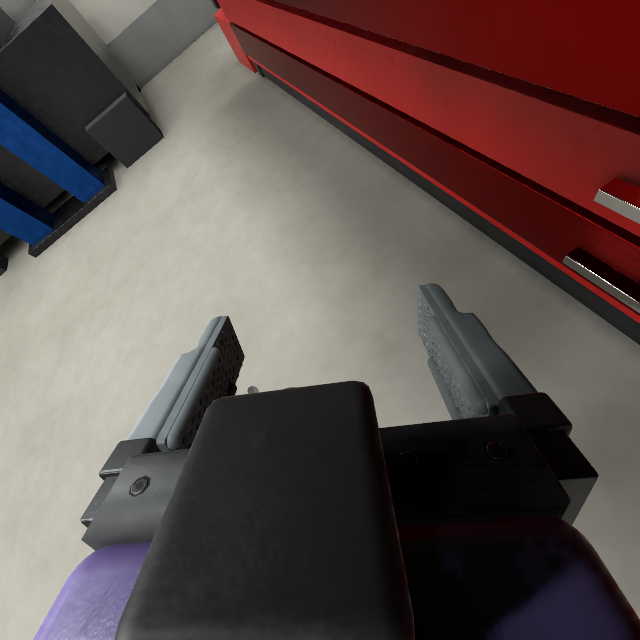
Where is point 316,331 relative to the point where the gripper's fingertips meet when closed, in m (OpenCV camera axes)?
(-0.014, 0.037, 0.876)

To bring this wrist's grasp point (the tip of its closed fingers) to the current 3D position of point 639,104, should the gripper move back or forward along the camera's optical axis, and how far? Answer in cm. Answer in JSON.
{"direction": "forward", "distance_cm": 21.8}

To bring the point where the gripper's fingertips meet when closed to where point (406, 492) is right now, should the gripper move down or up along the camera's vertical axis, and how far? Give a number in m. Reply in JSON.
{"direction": "down", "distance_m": 0.031}

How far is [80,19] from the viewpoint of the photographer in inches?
86.95

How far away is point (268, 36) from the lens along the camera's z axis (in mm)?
1322

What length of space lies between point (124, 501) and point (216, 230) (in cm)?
157.7

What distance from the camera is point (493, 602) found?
43mm

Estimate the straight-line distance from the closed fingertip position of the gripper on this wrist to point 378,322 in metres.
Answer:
0.822

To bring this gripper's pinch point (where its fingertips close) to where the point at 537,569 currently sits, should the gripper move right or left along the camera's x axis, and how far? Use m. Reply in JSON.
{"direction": "right", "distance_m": 0.030}

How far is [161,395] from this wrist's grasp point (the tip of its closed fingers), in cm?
8.1

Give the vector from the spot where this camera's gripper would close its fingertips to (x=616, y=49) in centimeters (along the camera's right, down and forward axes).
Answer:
(35.1, -32.4, 20.3)

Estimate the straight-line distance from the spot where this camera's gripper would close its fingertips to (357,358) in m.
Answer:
0.796

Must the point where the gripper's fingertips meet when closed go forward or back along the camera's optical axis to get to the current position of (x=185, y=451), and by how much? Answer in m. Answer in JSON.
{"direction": "back", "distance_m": 0.082}

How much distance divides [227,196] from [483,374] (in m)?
1.711

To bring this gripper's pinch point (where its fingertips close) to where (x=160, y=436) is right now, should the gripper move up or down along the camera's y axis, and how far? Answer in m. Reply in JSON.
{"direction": "down", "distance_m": 0.035}

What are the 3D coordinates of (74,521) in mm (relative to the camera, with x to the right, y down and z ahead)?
(-894, 734, 1105)

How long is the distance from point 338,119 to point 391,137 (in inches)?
21.20

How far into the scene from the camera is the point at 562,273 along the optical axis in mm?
754

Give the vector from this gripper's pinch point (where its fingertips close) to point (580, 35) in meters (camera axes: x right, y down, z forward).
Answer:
(0.326, -0.361, 0.224)

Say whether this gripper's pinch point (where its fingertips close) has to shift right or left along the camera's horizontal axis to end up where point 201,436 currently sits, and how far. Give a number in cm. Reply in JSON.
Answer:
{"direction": "left", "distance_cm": 2.2}
